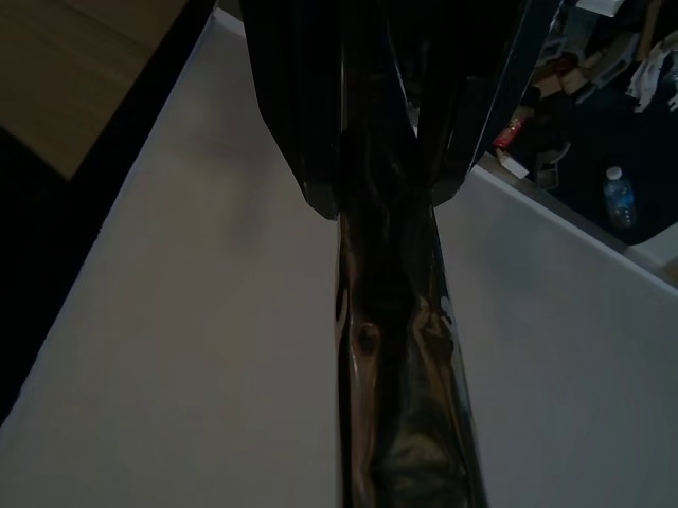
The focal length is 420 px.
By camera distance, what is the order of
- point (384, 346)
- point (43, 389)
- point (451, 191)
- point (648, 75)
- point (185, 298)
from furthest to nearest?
point (648, 75) → point (185, 298) → point (43, 389) → point (451, 191) → point (384, 346)

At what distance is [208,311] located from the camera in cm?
33.3

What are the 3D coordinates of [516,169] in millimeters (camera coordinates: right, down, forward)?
(356, -177, 828)

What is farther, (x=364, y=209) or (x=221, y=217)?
(x=221, y=217)

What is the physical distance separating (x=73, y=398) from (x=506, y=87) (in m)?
0.29

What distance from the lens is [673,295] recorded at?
99.6 cm

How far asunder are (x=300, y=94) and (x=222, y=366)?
11.01 inches

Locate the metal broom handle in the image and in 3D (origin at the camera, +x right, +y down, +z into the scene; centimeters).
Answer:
(394, 350), at (0.9, 1.4, 6.5)

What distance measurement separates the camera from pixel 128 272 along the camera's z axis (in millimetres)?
322

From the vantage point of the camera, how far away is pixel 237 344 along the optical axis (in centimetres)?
33.0

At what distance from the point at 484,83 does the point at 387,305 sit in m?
0.04

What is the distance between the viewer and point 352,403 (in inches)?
2.57

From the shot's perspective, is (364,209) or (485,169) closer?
(364,209)

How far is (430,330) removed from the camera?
6.8 centimetres

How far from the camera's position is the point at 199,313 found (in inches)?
12.93

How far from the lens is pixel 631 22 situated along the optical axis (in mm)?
632

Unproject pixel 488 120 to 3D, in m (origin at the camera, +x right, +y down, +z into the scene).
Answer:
(0.028, -0.025, 0.076)

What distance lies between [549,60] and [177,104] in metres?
0.60
